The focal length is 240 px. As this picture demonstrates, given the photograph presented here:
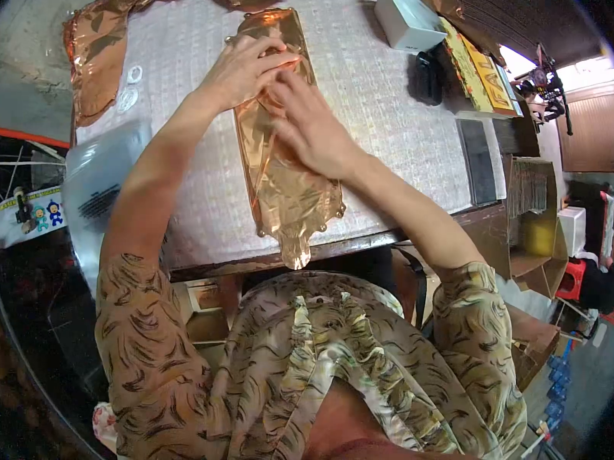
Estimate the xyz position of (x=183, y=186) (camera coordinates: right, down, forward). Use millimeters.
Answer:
(-189, -67, 325)

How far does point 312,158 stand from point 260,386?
10.48 inches

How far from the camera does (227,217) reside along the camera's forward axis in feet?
1.103

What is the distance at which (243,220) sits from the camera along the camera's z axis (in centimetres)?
33.9

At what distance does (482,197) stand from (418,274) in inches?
11.23

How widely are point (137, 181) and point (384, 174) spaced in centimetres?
30.4

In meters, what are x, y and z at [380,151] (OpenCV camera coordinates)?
(0.116, -0.123, 0.345)

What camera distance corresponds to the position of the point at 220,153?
0.327 meters

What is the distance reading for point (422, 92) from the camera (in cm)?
33.4

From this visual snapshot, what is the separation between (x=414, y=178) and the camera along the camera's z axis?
1.162 ft

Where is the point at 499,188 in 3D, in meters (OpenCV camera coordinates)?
(0.401, -0.084, 0.364)

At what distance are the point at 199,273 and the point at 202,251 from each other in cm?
3.5

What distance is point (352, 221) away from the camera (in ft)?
1.146

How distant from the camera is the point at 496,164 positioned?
35.8 cm

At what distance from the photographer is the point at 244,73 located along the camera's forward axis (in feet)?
0.891

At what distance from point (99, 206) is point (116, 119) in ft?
0.541

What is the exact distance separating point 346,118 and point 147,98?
0.348m

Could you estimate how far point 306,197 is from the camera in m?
0.341
